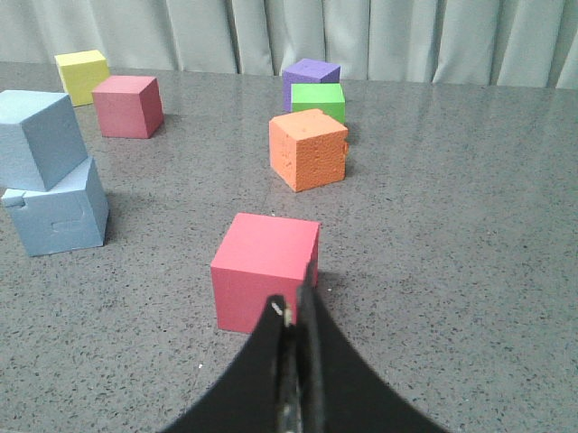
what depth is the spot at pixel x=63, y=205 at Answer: From where the picture was taken, the spot at pixel x=63, y=205 is about 0.363 meters away.
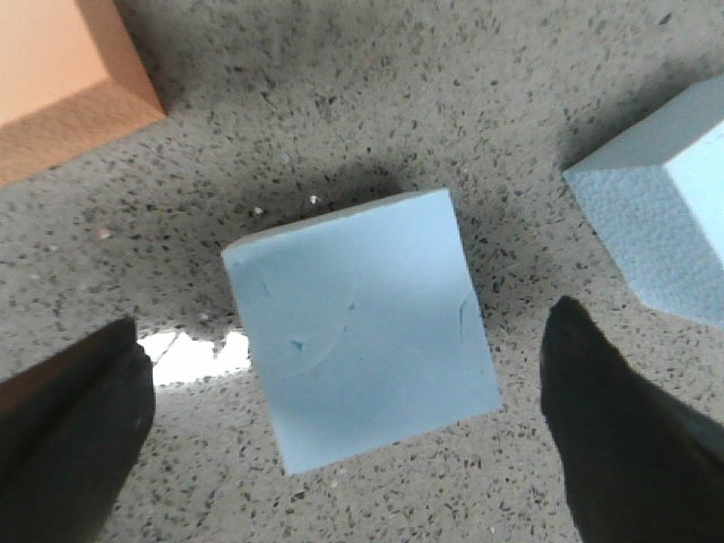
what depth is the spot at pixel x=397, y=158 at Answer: From where the picture was taken, the spot at pixel x=397, y=158 is about 0.196 meters away.
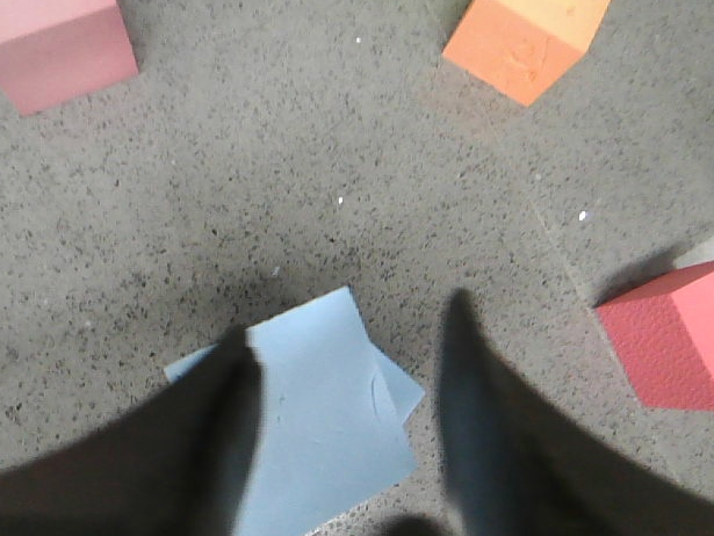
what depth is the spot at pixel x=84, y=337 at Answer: From where the picture was taken, the spot at pixel x=84, y=337 is about 0.270 meters away.
